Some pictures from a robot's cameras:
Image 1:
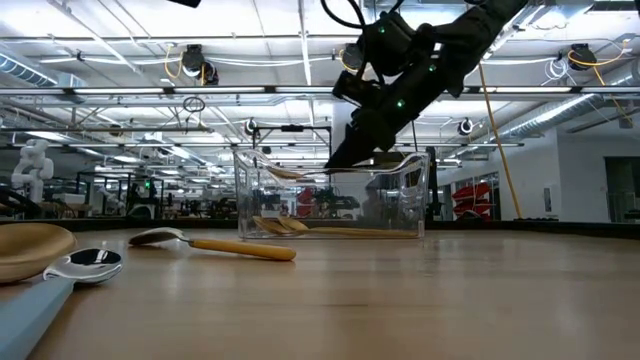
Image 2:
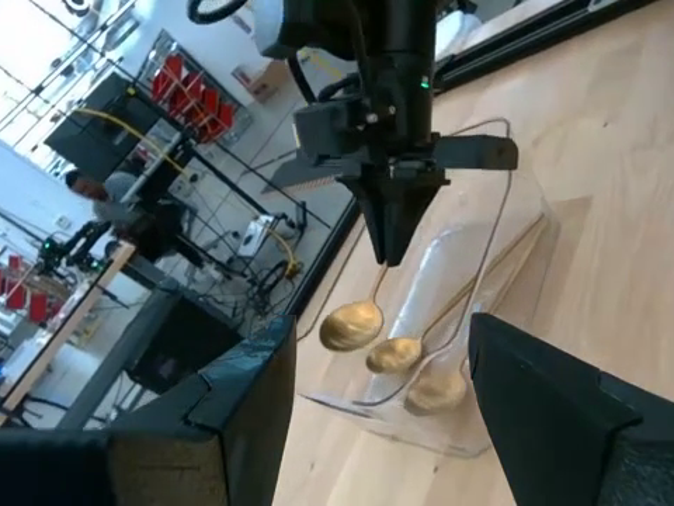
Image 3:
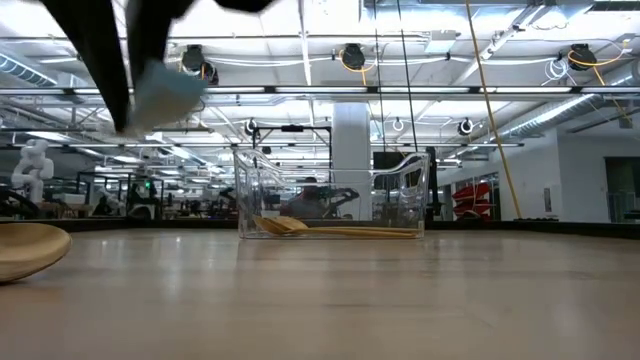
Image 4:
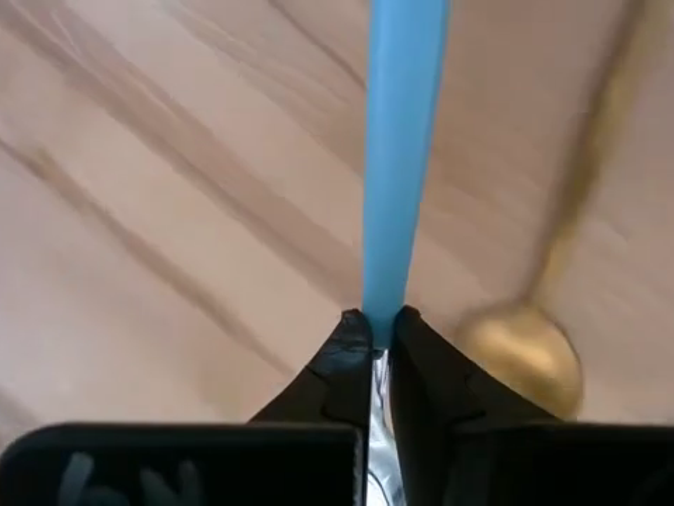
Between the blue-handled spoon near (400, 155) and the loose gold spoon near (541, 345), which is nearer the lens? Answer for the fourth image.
The blue-handled spoon
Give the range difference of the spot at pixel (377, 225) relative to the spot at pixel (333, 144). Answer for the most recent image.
Roughly -0.07 m
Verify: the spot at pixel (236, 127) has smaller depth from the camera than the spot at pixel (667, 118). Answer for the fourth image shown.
Nope
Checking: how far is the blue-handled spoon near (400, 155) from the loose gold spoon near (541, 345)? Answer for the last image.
Roughly 0.12 m
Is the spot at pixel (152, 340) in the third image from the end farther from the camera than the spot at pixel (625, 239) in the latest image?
Yep
